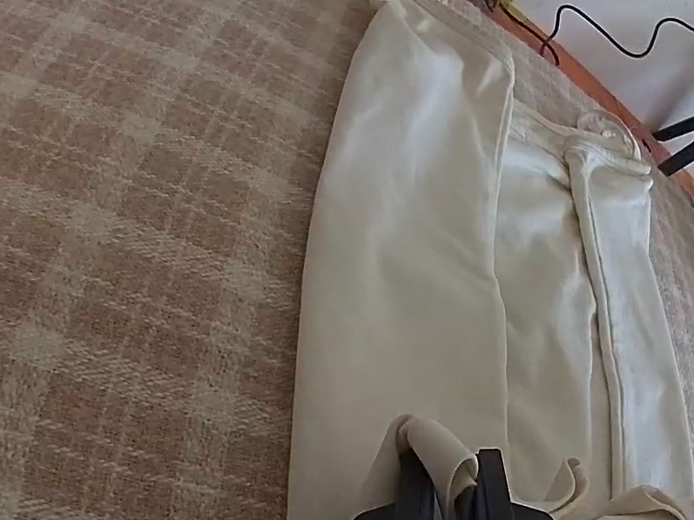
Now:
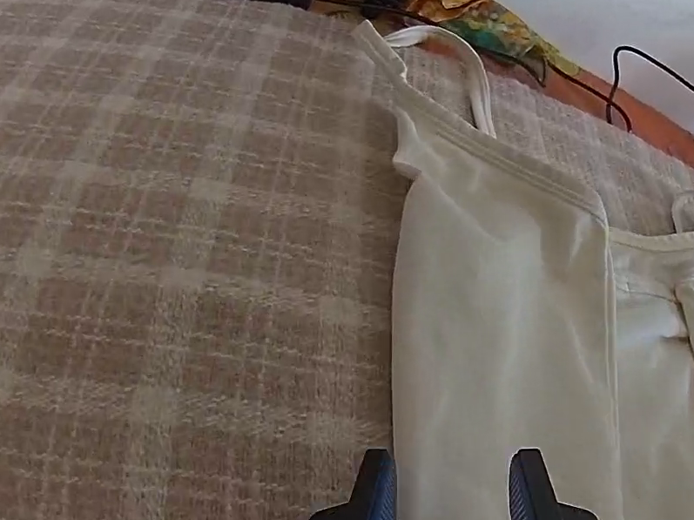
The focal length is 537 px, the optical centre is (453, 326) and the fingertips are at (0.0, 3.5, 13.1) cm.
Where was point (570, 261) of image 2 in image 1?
[481, 88]
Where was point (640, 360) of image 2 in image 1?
[524, 177]
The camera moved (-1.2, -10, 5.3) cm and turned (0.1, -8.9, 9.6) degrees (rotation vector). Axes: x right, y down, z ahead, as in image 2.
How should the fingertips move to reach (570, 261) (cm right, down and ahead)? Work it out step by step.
In image 1: (481, 88)
Lens distortion: too large to triangulate
Estimated depth: about 19.8 cm
Right of the camera = (x - centre x) * depth / focal length = (570 - 453) * 19.8 / 537 = 4.3 cm
Down from the camera = (y - centre y) * depth / focal length = (261 - 326) * 19.8 / 537 = -2.4 cm
From the fingertips = (right, down, depth) - fingertips = (4.3, -2.4, 19.8) - (0.0, 3.5, 13.1) = (4.3, -5.9, 6.7) cm
Would the fingertips close on that exact spot? no
